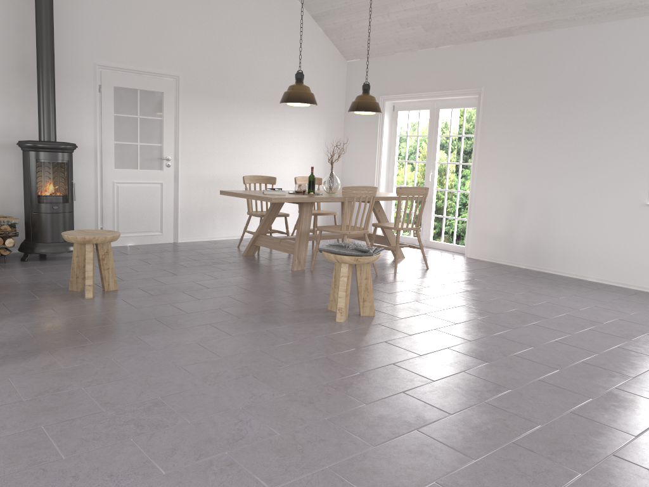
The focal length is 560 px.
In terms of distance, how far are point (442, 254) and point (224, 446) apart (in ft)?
17.8

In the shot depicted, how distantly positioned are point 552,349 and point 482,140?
380 cm

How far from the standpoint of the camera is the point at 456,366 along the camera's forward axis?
3.21 meters

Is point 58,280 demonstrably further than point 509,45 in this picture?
No

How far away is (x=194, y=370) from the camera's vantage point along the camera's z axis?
2.97 meters

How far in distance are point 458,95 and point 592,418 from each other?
207 inches

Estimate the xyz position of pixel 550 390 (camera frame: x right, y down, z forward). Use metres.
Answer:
(1.17, 0.77, 2.92)

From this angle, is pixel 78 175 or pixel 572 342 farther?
pixel 78 175

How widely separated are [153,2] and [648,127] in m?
5.52

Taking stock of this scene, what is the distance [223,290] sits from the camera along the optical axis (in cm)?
477

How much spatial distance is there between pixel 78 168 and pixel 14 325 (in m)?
3.15

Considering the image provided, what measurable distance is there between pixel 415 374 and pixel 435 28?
525cm

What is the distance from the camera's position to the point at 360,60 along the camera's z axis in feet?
27.4

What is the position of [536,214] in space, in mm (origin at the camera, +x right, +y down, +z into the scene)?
(2403, -334, 6370)

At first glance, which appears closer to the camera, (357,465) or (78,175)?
(357,465)

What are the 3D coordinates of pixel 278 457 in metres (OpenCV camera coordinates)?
(-0.18, 0.82, 2.15)

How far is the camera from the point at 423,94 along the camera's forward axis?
752cm

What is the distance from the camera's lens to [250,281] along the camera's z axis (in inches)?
203

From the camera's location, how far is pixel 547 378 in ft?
10.2

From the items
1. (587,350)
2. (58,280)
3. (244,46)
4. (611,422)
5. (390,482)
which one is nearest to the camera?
(390,482)

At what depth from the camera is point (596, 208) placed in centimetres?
585

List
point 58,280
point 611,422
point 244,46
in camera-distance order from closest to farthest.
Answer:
point 611,422 → point 58,280 → point 244,46

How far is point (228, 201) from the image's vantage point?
7596mm
